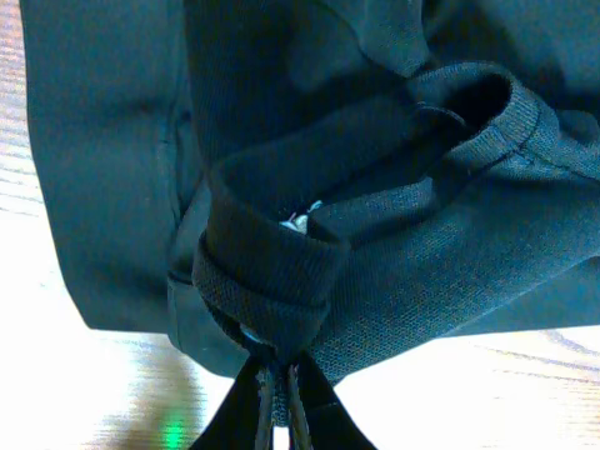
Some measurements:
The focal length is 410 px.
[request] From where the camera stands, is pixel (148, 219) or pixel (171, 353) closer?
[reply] pixel (148, 219)
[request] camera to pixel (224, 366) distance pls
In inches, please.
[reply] 9.2
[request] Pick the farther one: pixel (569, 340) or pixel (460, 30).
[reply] pixel (569, 340)
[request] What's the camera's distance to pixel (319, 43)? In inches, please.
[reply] 7.2
